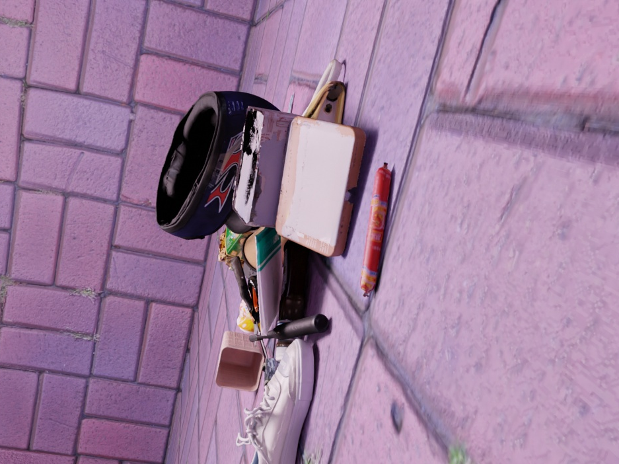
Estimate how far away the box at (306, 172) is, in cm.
89.2
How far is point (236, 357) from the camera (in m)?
1.236
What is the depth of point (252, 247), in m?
1.101
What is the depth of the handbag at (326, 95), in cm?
103.8
